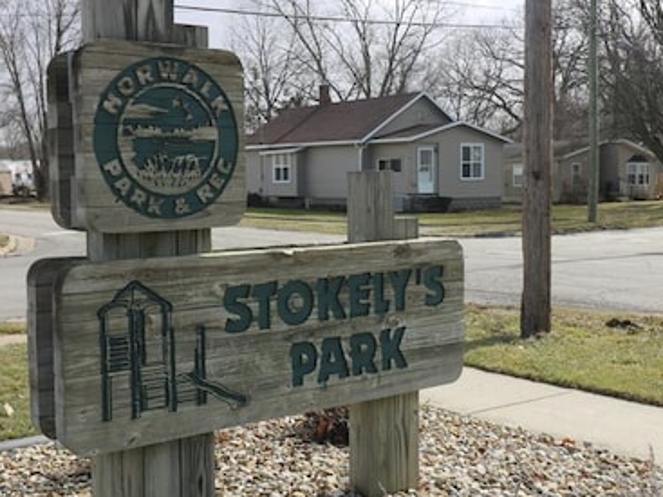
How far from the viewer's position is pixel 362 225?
4.21 metres

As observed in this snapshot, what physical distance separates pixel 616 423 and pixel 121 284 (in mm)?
3669

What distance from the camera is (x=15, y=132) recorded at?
63.0m

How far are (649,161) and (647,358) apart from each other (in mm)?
50124

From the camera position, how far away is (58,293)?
307cm

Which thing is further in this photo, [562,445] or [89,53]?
[562,445]

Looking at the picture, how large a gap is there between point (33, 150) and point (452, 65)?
94.5 ft

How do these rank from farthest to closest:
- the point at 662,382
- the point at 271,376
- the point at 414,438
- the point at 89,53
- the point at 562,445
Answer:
the point at 662,382, the point at 562,445, the point at 414,438, the point at 271,376, the point at 89,53

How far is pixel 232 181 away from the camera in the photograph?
3459 mm

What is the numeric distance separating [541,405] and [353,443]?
7.61 ft

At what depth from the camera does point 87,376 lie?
314 centimetres

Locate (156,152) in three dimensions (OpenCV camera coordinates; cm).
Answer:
(-65, -36, 326)

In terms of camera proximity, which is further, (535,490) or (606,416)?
(606,416)

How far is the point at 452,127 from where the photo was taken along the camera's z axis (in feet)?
131

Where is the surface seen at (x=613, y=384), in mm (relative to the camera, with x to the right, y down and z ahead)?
(2073, 996, 6553)

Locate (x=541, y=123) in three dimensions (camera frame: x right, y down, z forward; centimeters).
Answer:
(199, -118, 842)

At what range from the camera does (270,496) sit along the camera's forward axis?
4.24m

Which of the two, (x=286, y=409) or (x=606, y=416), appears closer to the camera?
(x=286, y=409)

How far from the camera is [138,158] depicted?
320 centimetres

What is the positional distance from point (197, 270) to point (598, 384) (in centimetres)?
415

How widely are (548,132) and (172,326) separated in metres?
5.96

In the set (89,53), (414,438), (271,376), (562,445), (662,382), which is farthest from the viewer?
(662,382)

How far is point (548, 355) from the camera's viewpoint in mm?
7689
